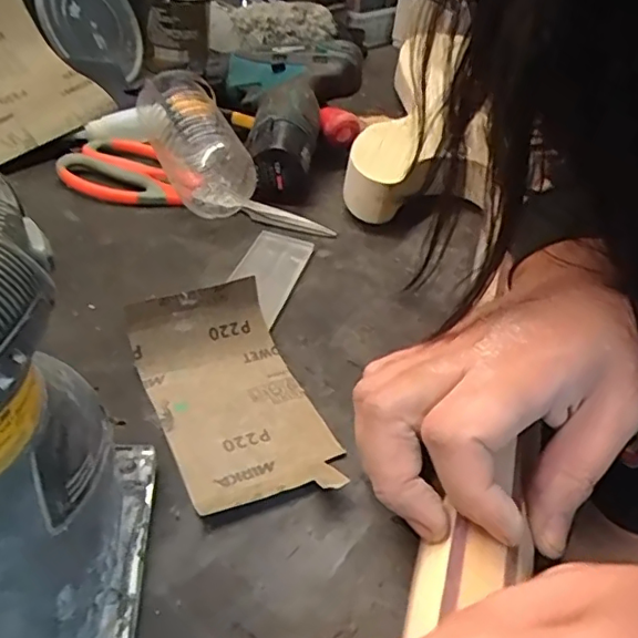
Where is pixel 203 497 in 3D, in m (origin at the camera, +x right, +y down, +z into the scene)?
(-0.048, 0.074, 0.257)

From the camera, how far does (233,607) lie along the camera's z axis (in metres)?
0.227

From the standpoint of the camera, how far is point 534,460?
0.266m

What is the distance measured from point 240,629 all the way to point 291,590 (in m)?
0.024

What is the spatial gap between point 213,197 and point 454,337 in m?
0.206

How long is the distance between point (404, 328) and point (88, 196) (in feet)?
0.800

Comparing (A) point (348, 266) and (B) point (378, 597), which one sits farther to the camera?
(A) point (348, 266)

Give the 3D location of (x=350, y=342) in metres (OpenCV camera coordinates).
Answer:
(0.018, 0.014, 0.354)

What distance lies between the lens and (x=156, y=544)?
240 millimetres

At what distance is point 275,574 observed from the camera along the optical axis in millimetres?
240

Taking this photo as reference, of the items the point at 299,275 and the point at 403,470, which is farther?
the point at 299,275

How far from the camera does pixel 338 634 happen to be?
0.226 metres

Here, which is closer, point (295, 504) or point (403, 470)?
point (403, 470)

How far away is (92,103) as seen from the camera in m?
0.484

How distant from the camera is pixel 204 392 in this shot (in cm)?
30.7

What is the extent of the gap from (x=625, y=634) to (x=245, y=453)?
0.173 meters

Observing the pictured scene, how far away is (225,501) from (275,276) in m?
0.165

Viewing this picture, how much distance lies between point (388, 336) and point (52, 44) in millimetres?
376

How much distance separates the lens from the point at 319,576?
0.242m

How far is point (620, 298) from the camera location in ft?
0.883

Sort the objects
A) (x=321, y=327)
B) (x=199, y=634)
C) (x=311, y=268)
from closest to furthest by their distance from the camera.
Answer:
1. (x=199, y=634)
2. (x=321, y=327)
3. (x=311, y=268)

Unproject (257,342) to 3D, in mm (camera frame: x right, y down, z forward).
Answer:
(-33, 13, 333)

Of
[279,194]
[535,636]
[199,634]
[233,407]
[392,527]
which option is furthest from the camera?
[279,194]
